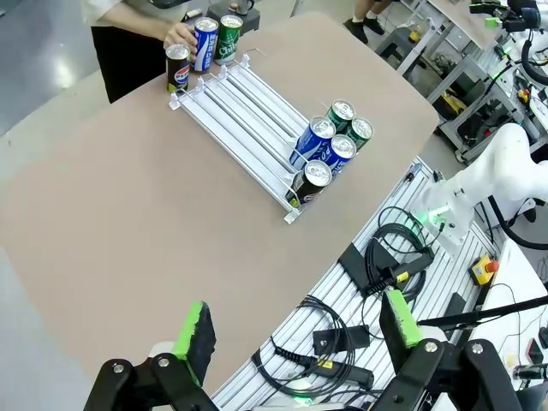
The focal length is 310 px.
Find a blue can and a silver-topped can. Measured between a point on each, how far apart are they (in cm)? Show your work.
Blue can: pixel (317, 137), depth ≈ 55.2 cm
Silver-topped can: pixel (341, 113), depth ≈ 58.2 cm
Gap across the image ≈ 7.9 cm
Depth gap = 58.2 - 55.2 = 3.0 cm
Straight-line distance = √(gap across the image² + depth gap²) = √(7.9² + 3.0²) = 8.5 cm
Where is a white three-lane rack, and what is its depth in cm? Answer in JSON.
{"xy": [236, 107], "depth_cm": 68.9}
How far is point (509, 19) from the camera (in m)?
0.46
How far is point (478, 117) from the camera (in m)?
2.12
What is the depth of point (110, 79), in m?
0.94
